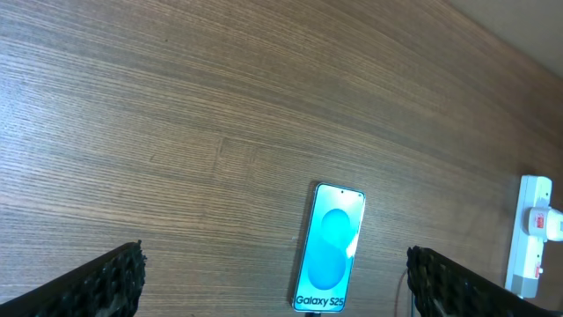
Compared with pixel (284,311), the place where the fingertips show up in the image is higher.
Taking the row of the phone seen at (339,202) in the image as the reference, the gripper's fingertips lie below it.
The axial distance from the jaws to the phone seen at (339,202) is 8.3 in.
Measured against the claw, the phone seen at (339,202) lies right.
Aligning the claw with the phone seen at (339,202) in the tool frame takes 2.7 in to the right and 4.8 in down.
